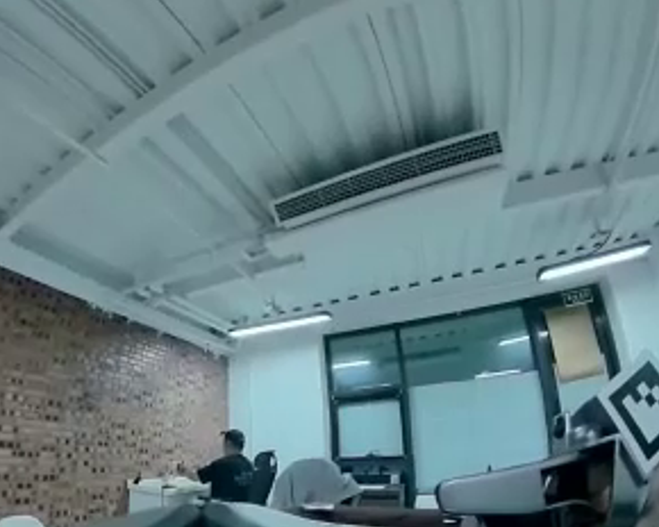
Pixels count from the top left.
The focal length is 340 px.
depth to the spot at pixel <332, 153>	288.8 centimetres.
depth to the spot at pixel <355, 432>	522.4 centimetres.
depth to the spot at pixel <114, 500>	288.2 centimetres.
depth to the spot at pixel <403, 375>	545.8 centimetres.
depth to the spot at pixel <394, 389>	538.6 centimetres.
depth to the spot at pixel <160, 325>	436.0 centimetres.
